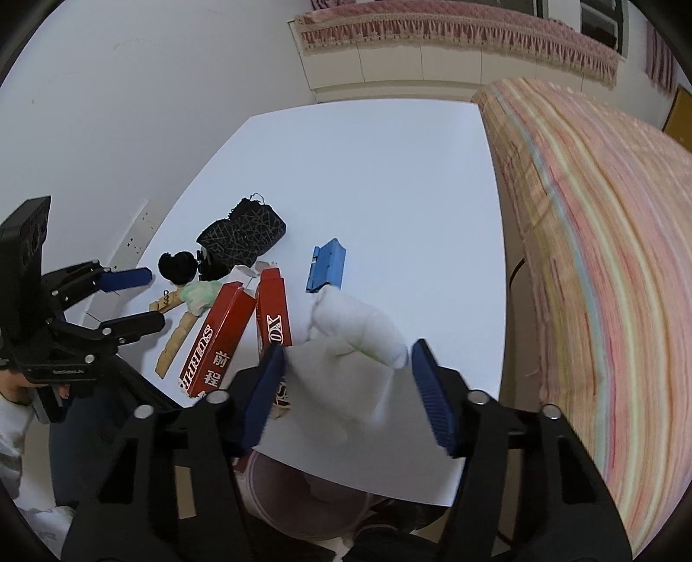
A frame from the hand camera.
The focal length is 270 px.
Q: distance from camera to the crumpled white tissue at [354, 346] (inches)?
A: Approximately 4.6 inches.
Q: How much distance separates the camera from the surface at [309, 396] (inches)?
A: Approximately 4.4 inches.
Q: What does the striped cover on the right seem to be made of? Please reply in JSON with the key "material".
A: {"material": "fabric"}
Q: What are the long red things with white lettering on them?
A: They look like narrow red cardboard packs.
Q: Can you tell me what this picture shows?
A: Black gripper jaws reach over a white table scattered with small items, while another gripper comes in from the left and a piece of furniture with a striped cover stands on the right.
